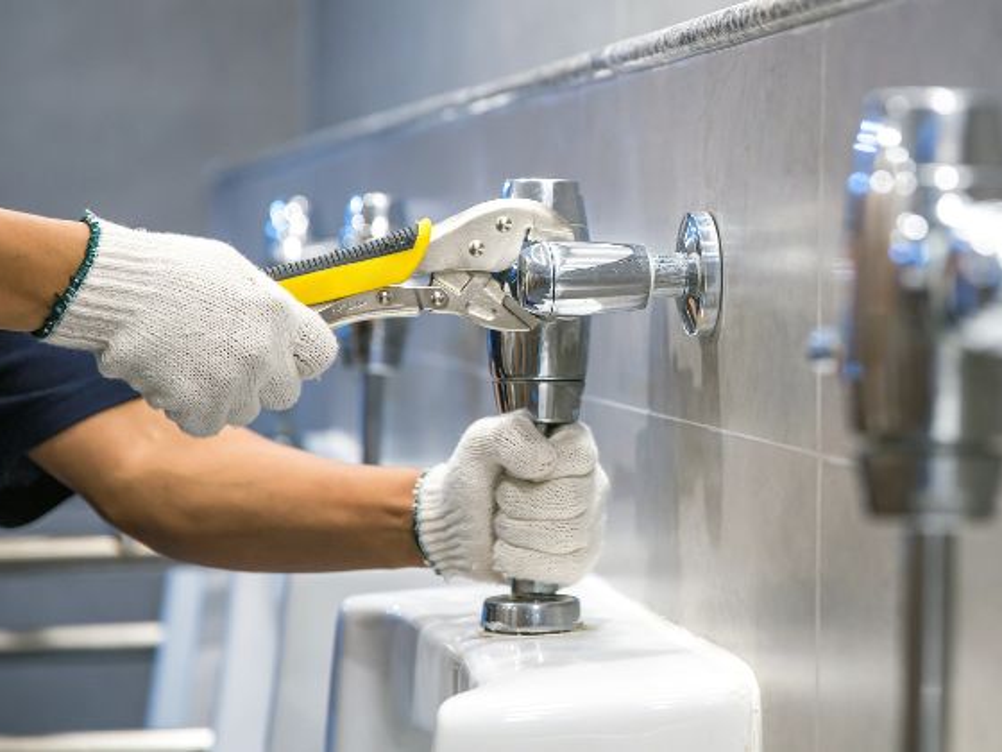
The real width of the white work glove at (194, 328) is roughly 0.08 m.
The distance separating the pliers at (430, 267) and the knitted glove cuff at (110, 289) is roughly 0.16 m.
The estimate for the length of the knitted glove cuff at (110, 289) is 0.07 m.
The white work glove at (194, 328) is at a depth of 1.24 m.
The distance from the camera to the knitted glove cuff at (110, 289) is 1.24 m.
